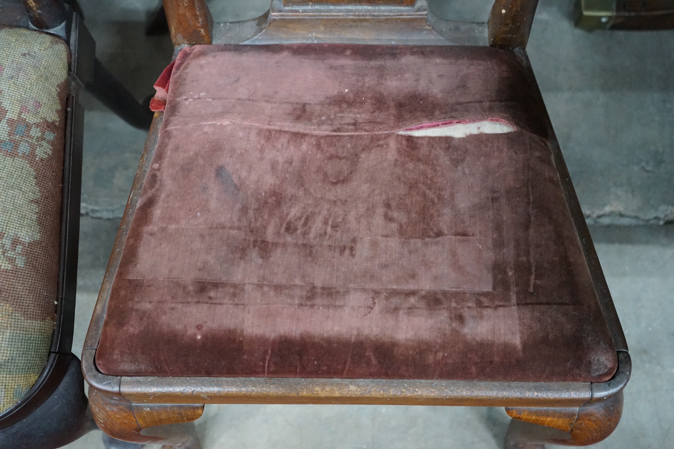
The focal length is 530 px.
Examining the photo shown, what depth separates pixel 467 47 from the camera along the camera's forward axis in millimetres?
874

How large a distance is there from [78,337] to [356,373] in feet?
3.14

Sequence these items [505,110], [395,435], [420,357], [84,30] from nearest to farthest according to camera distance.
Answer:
[420,357]
[505,110]
[84,30]
[395,435]

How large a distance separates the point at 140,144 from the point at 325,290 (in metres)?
1.08

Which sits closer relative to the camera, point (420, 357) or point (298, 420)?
point (420, 357)

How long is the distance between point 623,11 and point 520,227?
1.27 meters

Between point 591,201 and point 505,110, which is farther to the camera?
point 591,201

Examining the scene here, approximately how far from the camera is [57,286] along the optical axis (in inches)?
32.8

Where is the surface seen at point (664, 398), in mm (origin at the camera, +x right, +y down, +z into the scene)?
(781, 415, 1274)

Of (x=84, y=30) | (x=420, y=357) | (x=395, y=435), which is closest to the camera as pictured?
(x=420, y=357)

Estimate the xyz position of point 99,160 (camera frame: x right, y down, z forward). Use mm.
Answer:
(-683, -183, 1538)

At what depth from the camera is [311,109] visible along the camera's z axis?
2.67ft

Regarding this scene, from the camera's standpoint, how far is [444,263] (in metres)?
0.70

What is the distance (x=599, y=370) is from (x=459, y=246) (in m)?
0.22

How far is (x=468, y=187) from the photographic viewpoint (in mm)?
750

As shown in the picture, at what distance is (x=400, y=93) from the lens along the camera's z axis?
0.82 meters

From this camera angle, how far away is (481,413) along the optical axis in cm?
126

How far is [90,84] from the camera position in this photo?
1052mm

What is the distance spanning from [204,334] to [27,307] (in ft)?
0.97

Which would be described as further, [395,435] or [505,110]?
[395,435]

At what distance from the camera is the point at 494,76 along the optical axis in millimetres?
827

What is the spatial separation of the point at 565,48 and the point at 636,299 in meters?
0.81

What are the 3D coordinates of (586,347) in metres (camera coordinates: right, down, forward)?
(0.31, 0.15, 0.65)
